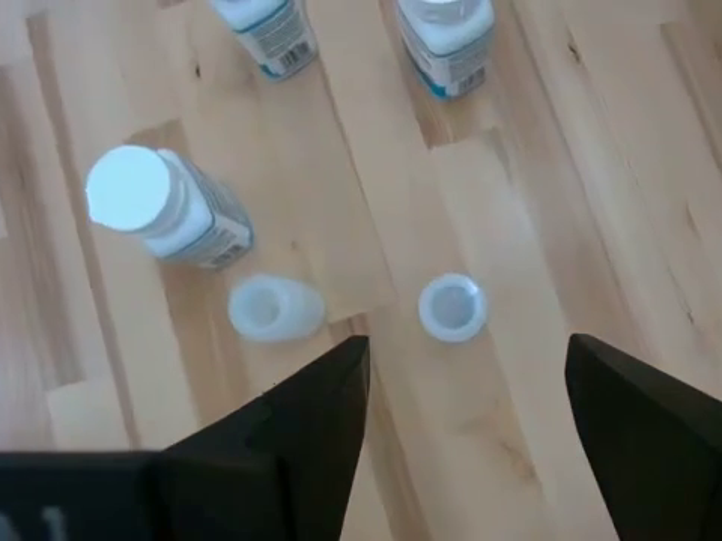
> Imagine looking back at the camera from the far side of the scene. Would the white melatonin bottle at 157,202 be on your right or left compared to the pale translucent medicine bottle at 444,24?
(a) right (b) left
a
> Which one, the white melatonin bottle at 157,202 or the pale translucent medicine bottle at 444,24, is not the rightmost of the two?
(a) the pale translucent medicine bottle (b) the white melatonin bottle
b
